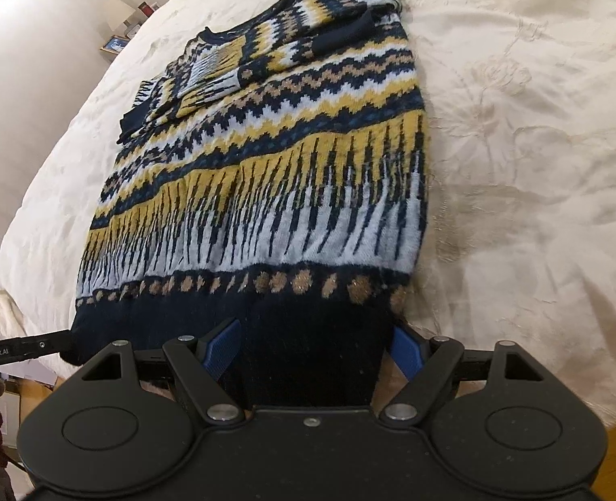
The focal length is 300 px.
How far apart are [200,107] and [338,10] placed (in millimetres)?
192

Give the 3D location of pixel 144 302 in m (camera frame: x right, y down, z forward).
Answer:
(-0.138, 0.043, 0.225)

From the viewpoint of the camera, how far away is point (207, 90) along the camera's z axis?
0.963 ft

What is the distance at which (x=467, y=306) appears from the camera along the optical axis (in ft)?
0.437

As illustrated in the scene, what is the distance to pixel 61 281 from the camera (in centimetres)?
35.2

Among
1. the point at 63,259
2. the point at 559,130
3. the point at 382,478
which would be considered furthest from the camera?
the point at 63,259

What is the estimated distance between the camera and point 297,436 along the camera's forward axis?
0.050 metres

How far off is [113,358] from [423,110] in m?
0.192

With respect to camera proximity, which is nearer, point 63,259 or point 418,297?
point 418,297

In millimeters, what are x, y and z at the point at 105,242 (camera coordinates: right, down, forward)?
(-234, -11, 290)

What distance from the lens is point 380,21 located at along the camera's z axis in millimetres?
223

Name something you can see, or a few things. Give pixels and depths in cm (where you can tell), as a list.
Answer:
- dark band [310, 340]
- bedspread [532, 150]: 13.4 cm

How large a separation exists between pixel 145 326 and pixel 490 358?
24.0 centimetres

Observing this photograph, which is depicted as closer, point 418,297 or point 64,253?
point 418,297

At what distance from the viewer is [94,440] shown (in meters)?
0.039

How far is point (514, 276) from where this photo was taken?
126 mm

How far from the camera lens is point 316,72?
8.64 inches

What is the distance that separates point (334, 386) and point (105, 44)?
2328mm
